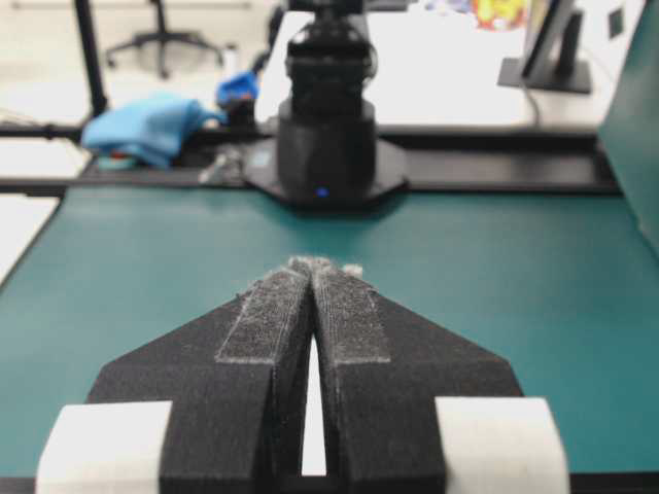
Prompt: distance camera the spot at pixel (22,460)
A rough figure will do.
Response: 18 in

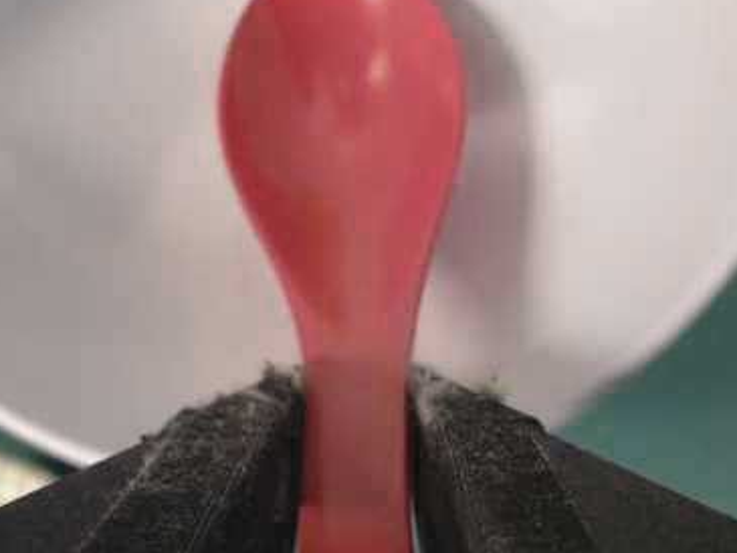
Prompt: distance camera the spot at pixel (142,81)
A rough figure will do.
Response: 9 in

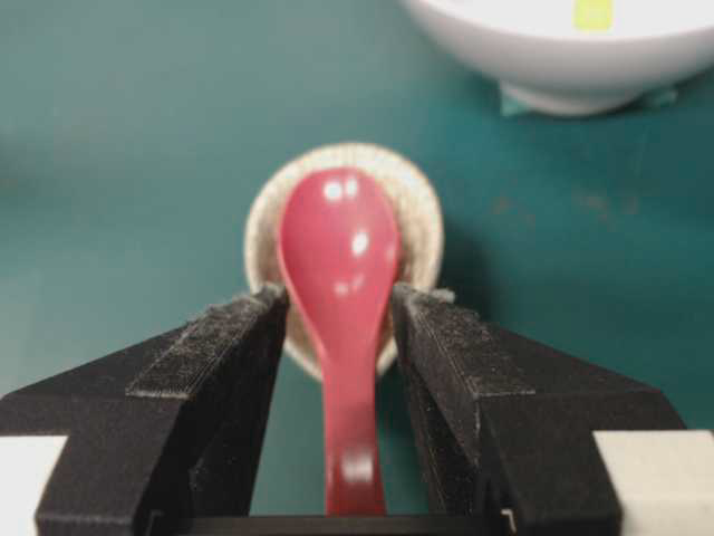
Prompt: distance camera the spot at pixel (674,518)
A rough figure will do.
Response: 3 in

